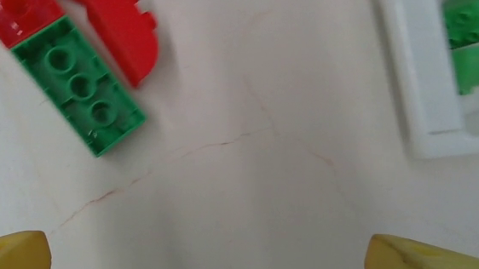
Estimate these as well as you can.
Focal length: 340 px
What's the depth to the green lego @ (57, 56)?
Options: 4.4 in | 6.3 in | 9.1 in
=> 6.3 in
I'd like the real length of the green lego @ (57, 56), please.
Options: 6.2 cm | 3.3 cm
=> 6.2 cm
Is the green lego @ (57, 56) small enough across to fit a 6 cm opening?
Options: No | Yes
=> Yes
